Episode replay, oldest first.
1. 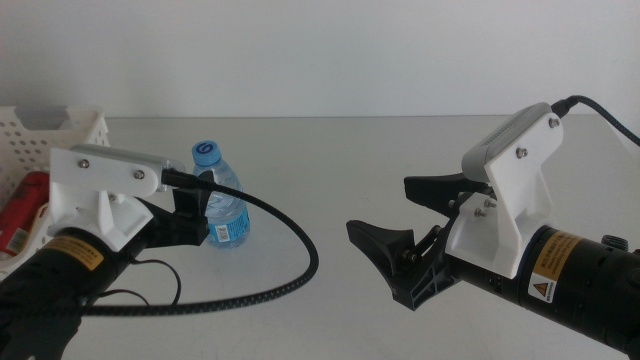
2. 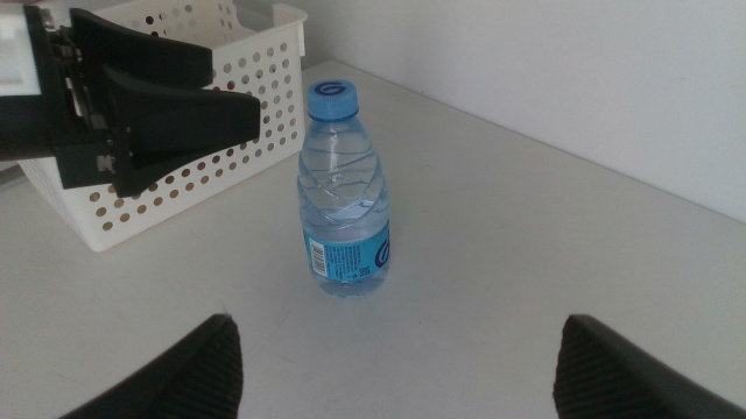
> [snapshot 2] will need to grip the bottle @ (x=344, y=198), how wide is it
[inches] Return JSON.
{"answer_in": 2.4}
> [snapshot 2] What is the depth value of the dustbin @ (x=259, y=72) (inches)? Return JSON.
{"answer_in": 19.2}
